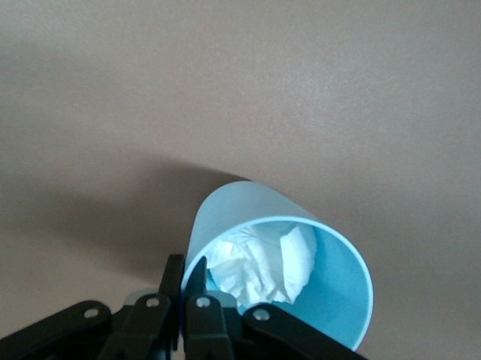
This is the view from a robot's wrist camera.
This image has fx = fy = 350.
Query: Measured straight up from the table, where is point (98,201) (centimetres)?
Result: about 0.0 centimeters
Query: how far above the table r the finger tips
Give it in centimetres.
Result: about 4.9 centimeters
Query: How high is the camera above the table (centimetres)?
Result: about 19.8 centimeters
